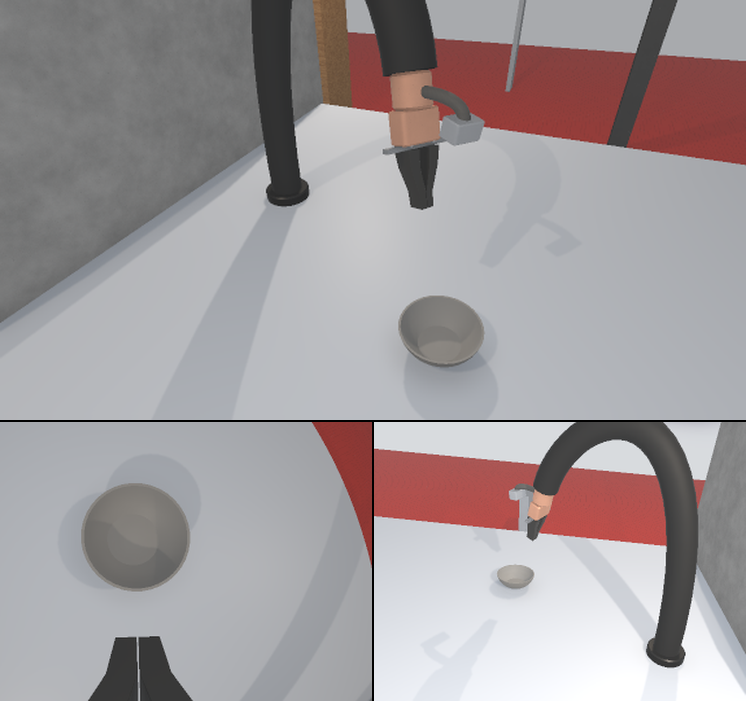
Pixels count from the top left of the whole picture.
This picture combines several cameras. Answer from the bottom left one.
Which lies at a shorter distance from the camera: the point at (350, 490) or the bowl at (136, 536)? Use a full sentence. Between the point at (350, 490) and the bowl at (136, 536), the one that comes first in depth is the bowl at (136, 536).
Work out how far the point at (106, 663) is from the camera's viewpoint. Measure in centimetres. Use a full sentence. The camera is separated from the point at (106, 663) by 27.0 cm.
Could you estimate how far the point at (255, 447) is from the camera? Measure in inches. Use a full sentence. Looking through the camera, the point at (255, 447) is about 13.4 in away.
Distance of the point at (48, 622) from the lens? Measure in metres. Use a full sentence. The z-distance from the camera to the point at (48, 622) is 0.250 m.
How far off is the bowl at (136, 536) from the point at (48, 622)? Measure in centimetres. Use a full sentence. The point at (48, 622) and the bowl at (136, 536) are 14.4 cm apart.
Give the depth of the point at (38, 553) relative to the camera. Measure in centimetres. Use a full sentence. The point at (38, 553) has a depth from the camera of 24.8 cm.
